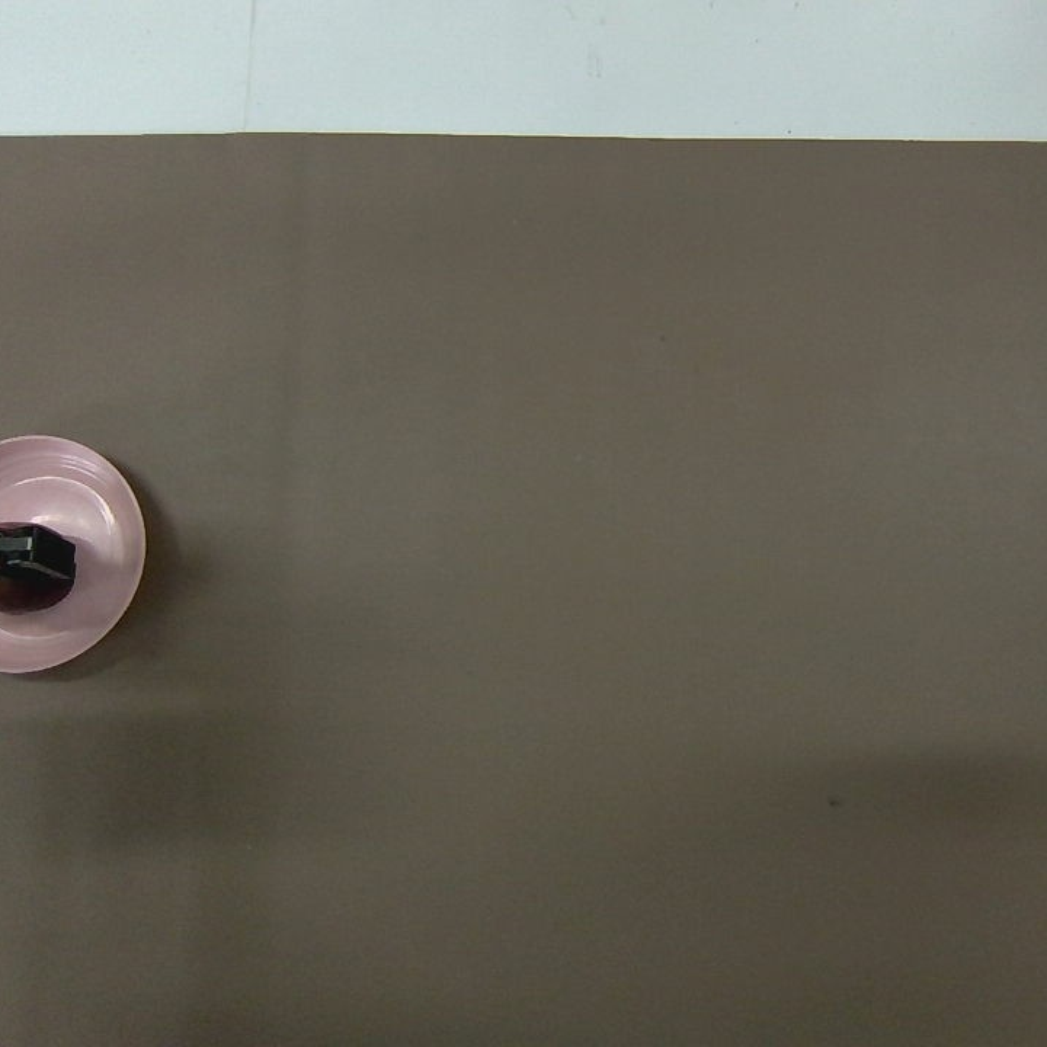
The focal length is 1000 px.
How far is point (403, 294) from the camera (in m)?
0.905
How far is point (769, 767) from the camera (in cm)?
85.2
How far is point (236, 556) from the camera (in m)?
0.860
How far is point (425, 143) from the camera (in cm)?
92.8
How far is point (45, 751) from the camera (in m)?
0.843
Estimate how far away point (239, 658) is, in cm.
85.4
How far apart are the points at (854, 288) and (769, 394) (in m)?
0.128
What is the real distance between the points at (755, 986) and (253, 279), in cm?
75.5
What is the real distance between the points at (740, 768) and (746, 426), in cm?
30.0
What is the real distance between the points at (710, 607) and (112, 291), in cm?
61.1
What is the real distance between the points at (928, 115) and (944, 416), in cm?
29.2
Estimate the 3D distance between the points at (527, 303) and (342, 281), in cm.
16.8
